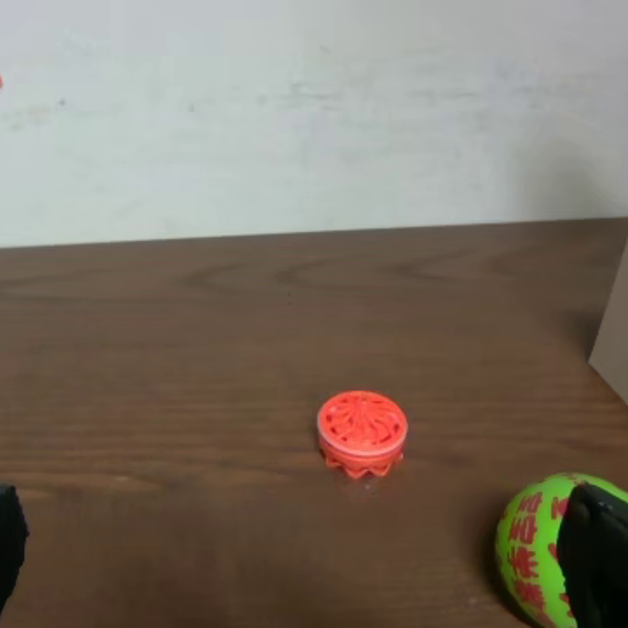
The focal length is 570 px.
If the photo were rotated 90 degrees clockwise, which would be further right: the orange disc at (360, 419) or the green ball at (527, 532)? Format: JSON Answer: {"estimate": "the orange disc"}
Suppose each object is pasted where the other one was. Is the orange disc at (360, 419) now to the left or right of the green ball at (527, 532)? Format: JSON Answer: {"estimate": "right"}
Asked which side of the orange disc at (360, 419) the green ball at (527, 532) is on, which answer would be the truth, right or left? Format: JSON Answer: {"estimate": "right"}
